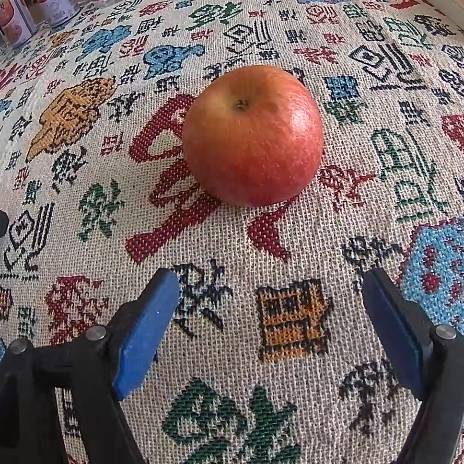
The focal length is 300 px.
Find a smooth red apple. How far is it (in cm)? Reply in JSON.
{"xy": [252, 136], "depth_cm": 11.2}
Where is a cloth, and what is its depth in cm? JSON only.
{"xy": [457, 177], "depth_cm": 15.1}
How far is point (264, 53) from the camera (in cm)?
21.8
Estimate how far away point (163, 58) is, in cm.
23.4
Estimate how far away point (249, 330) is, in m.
0.120
